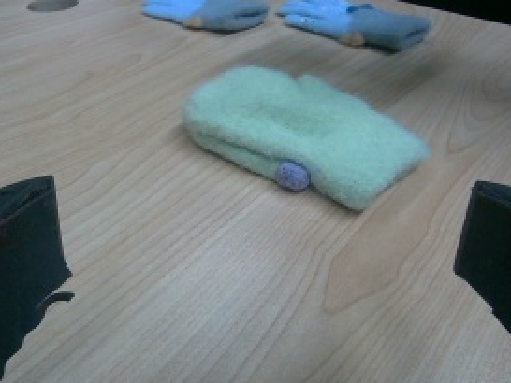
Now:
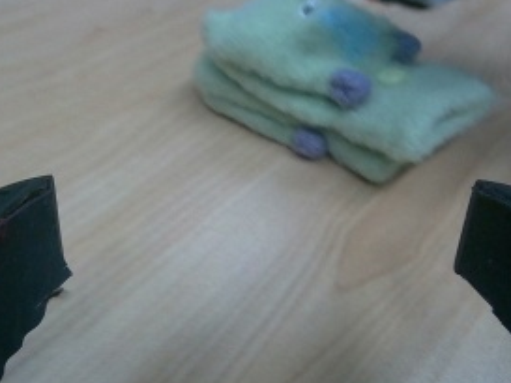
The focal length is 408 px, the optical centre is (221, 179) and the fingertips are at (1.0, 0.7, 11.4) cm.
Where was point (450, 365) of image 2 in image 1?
[433, 380]
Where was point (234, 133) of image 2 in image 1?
[222, 169]
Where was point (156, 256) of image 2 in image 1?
[150, 286]
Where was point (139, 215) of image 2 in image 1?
[133, 248]
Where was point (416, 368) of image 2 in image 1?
out of view
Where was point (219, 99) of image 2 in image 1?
[208, 138]
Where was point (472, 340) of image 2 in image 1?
[452, 357]
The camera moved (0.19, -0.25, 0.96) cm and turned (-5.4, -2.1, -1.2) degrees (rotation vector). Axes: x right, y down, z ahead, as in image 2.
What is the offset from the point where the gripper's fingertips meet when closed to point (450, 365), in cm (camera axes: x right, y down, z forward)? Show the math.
In image 1: (433, 380)
Lens distortion: small
Corrected for the turn = (433, 380) rotated by (5.4, 2.1, 1.2) degrees = (439, 342)
Shift in y = 342 − 365 = -23 px
Pixels from centre = 342 − 179 = 163 px
Depth = (focal length × move down − pixels from centre × move ahead) ÷ shift = (408 × (-0.25) − 163 × 0.96) ÷ (-23) = (-102 − 156.48) ÷ (-23) = -258.48 ÷ (-23) = 11.2 cm
Right of the camera = (x − centre x) × depth ÷ focal length = (450 − 221) × 11.2 ÷ 408 = 6.3 cm
Down from the camera = (y − centre y) × depth ÷ focal length = (365 − 179) × 11.2 ÷ 408 = 5.1 cm
Offset = (right, down, depth) − fingertips = (6.3, 5.1, 11.2) − (1.0, 0.7, 11.4) = (5.3, 4.4, -0.2) cm
Between the fingers? no
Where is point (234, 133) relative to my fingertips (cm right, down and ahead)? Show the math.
In image 1: (222, 169)
Lens distortion: small
Corrected for the turn = (222, 169) rotated by (5.4, 2.1, 1.2) degrees = (238, 130)
Shift in x = 238 − 234 = 4 px, too small to triangulate
Depth ≈ 19.3 cm
Right of the camera = (x − centre x) × depth ÷ focal length = (234 − 221) × 19.3 ÷ 408 = 0.6 cm
Down from the camera = (y − centre y) × depth ÷ focal length = (133 − 179) × 19.3 ÷ 408 = -2.2 cm
Offset = (right, down, depth) − fingertips = (0.6, -2.2, 19.3) − (1.0, 0.7, 11.4) = (-0.4, -2.9, 7.9) cm
Between the fingers? no
